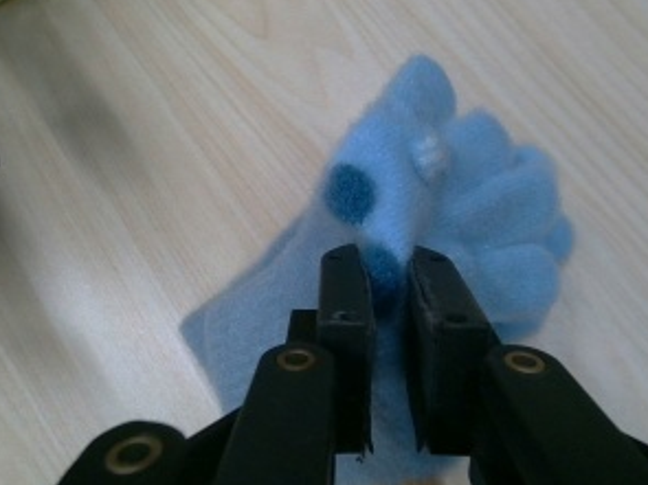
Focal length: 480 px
greater camera distance (the surface at (240, 227), the light-blue knitted glove located at (440, 192)) ... the surface at (240, 227)
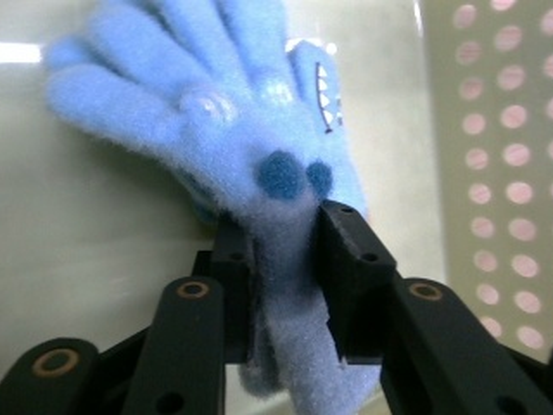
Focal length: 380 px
greater camera distance (the surface at (401, 54), the fuzzy blue fleece glove located at (234, 147)) ... the surface at (401, 54)
